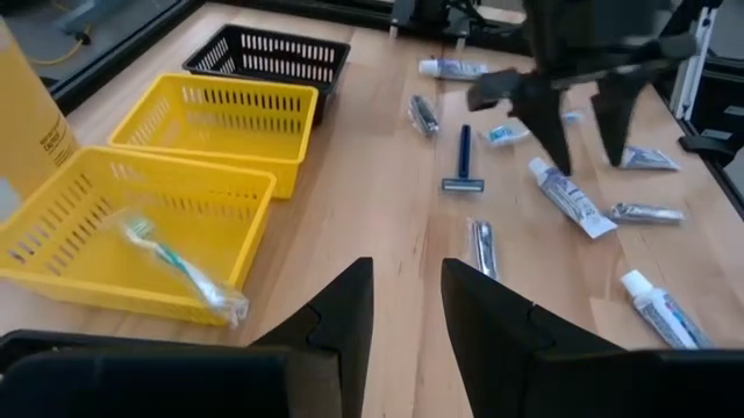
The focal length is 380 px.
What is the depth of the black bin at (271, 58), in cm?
43.6
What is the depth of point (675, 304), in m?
0.290
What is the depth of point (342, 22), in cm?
60.8
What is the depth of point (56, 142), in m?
0.265
